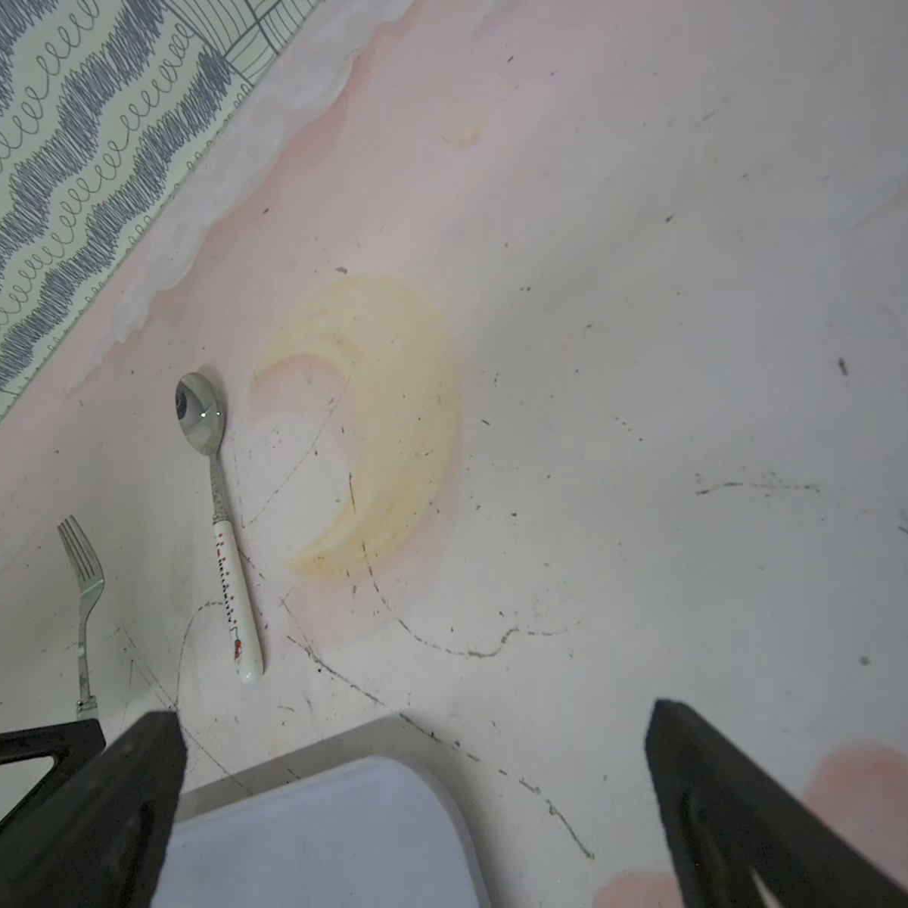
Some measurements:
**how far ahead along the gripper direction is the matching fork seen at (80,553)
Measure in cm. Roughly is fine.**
Approx. 25 centimeters.

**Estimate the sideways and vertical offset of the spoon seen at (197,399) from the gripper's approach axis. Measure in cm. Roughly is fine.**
The sideways and vertical offset from the gripper's axis to the spoon seen at (197,399) is 13 centimeters to the left and 3 centimeters down.

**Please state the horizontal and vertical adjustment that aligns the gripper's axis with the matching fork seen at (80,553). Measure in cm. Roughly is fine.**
Move 25 centimeters to the left and 16 centimeters down.

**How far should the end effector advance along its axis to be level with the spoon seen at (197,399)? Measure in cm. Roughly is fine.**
23 centimeters ahead.

